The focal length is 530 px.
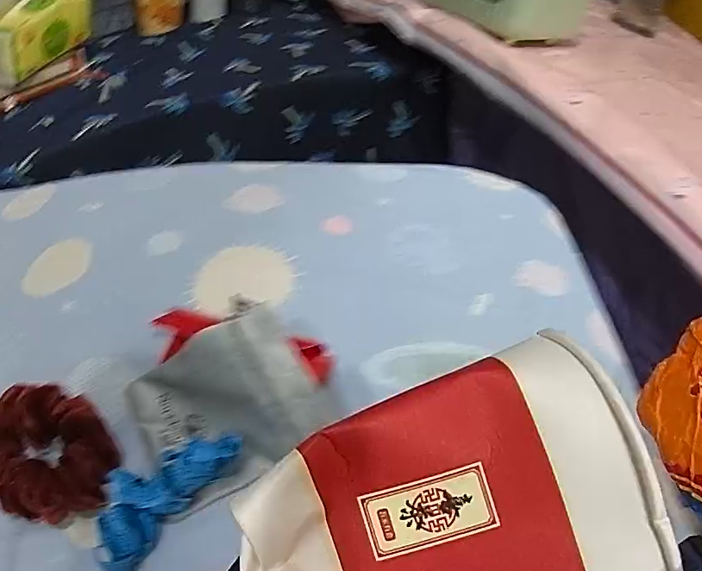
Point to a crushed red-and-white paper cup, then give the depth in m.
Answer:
(460, 551), 0.093 m

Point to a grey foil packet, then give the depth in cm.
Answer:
[227, 386], 23.7 cm

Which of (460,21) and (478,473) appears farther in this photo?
(460,21)

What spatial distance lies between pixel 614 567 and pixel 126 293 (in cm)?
30.1

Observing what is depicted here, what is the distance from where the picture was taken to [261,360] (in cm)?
23.4

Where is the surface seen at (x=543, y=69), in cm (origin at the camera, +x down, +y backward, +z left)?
(-24.2, -51.6, -19.1)

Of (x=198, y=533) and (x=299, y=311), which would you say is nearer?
(x=198, y=533)

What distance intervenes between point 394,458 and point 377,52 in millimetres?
712

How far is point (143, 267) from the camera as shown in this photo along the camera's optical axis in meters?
0.326

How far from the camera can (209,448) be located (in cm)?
21.5

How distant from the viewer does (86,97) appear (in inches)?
22.90

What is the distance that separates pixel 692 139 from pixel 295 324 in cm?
48.5

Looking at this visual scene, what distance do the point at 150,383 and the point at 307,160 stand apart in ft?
1.657

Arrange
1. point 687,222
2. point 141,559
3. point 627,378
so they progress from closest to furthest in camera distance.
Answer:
point 141,559 < point 627,378 < point 687,222

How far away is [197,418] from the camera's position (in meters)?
0.249

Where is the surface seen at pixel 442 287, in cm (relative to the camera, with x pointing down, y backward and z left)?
(0.1, -32.7, -5.7)

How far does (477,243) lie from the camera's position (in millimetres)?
361

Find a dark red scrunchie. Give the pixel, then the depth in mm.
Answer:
[41,451], 229 mm

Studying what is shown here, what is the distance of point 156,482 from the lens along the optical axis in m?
0.207

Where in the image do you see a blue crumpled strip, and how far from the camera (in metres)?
[158, 499], 0.202 metres

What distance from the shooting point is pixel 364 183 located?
1.322 ft
